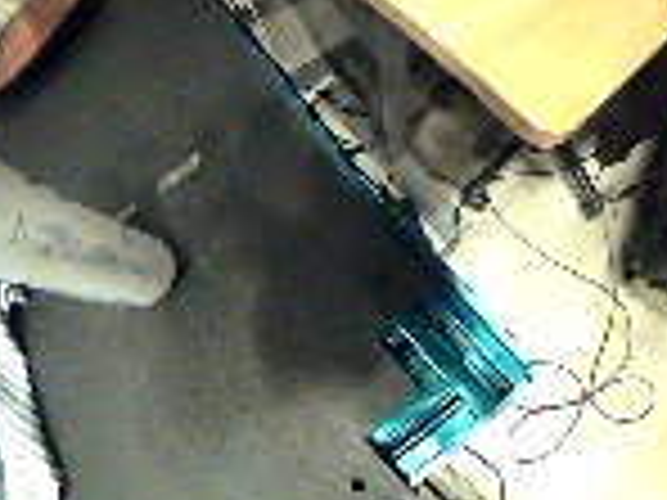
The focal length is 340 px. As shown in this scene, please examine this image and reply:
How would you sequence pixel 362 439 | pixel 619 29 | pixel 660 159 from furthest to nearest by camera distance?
1. pixel 660 159
2. pixel 619 29
3. pixel 362 439

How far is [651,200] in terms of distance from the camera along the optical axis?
0.84 metres

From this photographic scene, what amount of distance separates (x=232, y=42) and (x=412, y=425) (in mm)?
351

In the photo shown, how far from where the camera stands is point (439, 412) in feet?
0.67

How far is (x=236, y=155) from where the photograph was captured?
25.6 centimetres

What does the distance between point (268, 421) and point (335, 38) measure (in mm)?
1115

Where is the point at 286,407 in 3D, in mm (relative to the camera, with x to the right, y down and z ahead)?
(-32, 99, 210)

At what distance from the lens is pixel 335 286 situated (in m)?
0.22

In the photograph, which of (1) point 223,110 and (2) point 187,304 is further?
(1) point 223,110

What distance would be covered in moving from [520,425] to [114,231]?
1.06 meters

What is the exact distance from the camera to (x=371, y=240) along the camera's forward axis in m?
0.22

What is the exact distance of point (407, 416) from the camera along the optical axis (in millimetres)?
204

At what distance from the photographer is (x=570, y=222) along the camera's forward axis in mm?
911

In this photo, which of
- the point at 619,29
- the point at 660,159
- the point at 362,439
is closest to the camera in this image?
the point at 362,439

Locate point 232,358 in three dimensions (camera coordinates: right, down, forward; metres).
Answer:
(-0.068, 0.071, 0.223)

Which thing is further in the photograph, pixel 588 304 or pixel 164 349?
pixel 588 304

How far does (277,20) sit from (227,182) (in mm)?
847

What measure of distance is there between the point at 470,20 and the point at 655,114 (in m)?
0.43

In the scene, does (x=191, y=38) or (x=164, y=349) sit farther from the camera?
(x=191, y=38)

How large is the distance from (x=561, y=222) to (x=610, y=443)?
0.74 m

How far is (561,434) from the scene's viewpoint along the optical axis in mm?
810

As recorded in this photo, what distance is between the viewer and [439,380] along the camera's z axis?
0.21 meters

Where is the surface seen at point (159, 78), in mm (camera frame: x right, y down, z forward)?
(-178, -156, 295)
